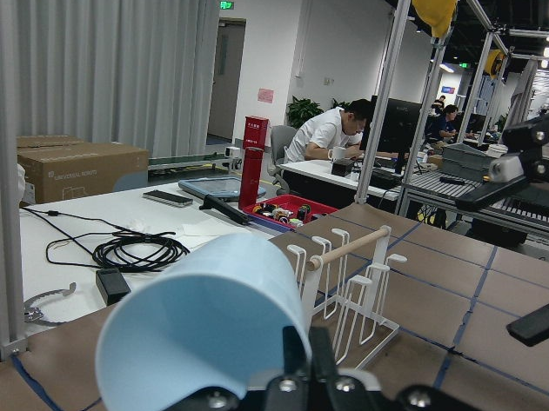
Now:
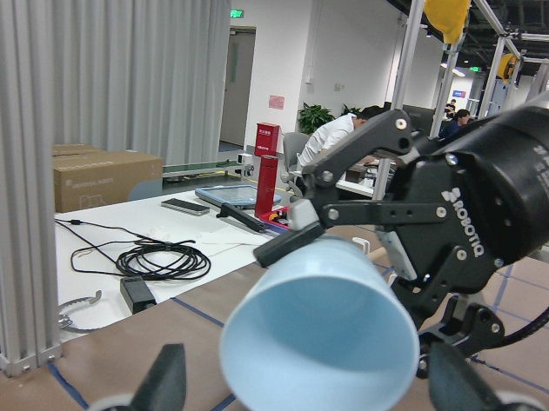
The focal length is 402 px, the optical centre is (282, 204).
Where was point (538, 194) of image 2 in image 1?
moved
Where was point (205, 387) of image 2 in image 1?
hidden
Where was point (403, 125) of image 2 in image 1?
moved
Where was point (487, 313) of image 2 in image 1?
moved
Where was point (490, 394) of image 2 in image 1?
on the gripper
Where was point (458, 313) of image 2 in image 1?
moved
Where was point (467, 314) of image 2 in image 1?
moved
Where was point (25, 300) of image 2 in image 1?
out of view
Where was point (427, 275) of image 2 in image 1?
moved
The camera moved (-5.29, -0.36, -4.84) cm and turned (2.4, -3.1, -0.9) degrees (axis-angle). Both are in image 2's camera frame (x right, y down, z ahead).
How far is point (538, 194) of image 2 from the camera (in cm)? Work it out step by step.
Same point in image 1: it moved, so can't triangulate
Depth: about 22.7 cm
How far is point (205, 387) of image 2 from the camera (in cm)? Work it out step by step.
Same point in image 1: hidden, so can't triangulate
Depth: about 54.4 cm
